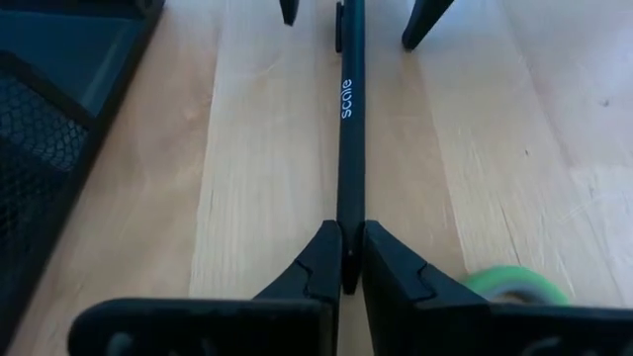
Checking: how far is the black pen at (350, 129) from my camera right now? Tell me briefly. 117 millimeters or so.
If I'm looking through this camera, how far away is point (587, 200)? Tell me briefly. I'd estimate 115 millimeters.
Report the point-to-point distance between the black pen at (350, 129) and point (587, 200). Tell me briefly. Estimated: 90 millimeters.
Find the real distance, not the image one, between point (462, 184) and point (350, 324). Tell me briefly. Roughly 66 millimeters in a straight line.
